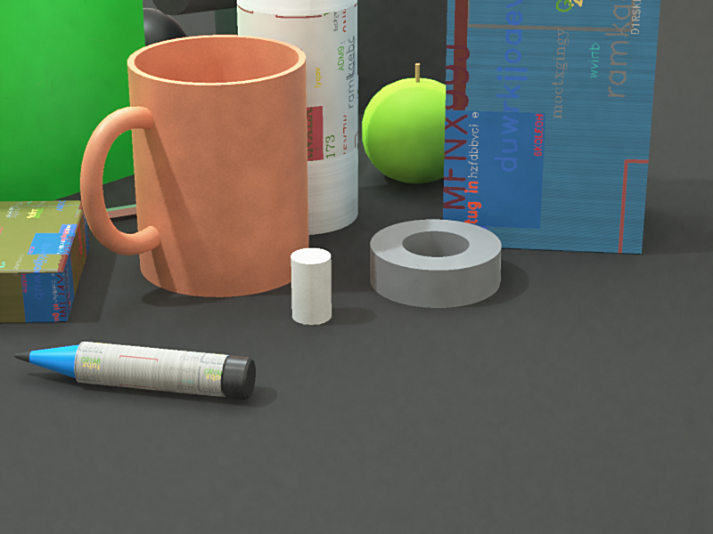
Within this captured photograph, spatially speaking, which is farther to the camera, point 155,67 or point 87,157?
point 155,67

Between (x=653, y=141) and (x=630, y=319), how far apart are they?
25.0 cm

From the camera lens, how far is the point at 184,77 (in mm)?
781

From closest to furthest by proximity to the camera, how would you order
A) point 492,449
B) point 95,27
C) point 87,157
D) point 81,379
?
point 492,449, point 81,379, point 87,157, point 95,27

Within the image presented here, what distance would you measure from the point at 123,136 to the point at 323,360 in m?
0.256

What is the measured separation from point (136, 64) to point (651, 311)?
26.5 centimetres

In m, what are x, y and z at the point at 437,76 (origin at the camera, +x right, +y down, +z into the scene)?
(0.051, -0.121, 1.013)

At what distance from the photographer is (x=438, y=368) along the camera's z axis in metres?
0.679

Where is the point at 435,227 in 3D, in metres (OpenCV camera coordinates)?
(0.038, -0.019, 0.774)

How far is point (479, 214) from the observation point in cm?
79.2

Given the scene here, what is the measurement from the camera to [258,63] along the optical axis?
2.555ft

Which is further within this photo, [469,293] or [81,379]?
[469,293]

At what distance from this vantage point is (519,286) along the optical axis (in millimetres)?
757

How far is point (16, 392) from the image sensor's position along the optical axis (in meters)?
0.660

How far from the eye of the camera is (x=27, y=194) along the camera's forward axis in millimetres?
847

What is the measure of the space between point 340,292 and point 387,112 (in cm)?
14.3

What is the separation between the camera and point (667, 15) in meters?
1.215
